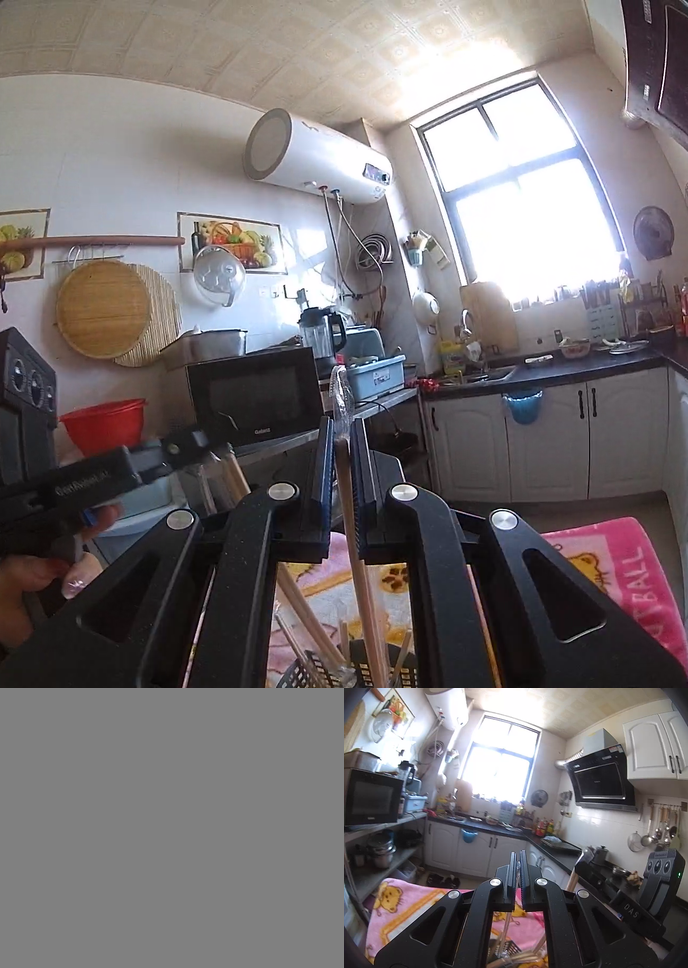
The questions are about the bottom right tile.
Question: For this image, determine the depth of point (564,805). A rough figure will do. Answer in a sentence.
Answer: From the lens, point (564,805) is about 197 cm away.

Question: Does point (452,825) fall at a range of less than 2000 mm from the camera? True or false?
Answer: true

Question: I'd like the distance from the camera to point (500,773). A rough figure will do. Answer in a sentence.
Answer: Point (500,773) has a depth from the camera of 209 cm.

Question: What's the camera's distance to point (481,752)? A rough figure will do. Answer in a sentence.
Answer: Point (481,752) has a depth from the camera of 196 cm.

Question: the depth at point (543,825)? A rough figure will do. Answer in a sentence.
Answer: Point (543,825) is at a depth of 187 cm.

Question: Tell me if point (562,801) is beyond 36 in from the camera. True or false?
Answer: true

